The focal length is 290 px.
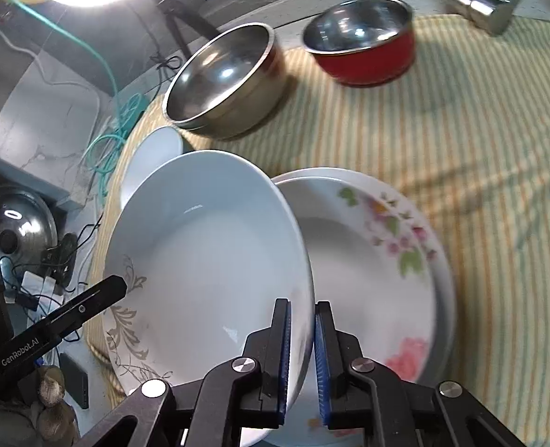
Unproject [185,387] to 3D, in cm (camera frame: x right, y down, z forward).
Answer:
(-2.8, 4.8, 7.3)

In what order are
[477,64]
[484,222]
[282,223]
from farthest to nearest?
1. [477,64]
2. [484,222]
3. [282,223]

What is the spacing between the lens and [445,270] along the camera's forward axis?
0.473 ft

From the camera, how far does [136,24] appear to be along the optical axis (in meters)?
0.442

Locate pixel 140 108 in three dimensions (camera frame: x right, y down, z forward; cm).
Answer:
(-30.4, -25.7, 56.4)

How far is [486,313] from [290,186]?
0.161 metres

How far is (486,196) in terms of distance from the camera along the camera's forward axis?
16.6cm

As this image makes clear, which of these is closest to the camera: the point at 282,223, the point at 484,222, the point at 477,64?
the point at 282,223

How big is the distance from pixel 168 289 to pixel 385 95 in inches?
9.65

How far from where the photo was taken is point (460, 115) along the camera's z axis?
19.2 centimetres

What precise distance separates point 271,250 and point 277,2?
1.501 ft

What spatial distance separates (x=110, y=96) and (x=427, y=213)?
0.822m

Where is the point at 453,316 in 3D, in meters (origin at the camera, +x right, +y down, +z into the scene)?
(0.100, 0.052, 0.134)

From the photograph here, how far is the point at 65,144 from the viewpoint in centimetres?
56.2

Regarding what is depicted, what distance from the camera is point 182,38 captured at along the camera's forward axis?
40.0 centimetres

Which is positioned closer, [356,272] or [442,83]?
[356,272]

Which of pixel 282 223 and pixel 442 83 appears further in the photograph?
pixel 442 83

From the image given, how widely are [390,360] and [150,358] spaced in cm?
16.4

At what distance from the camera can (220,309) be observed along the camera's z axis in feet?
0.556

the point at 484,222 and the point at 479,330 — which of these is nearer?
the point at 479,330

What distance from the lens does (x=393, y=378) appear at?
67mm

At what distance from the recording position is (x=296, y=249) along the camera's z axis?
0.411ft

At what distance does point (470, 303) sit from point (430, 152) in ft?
0.386
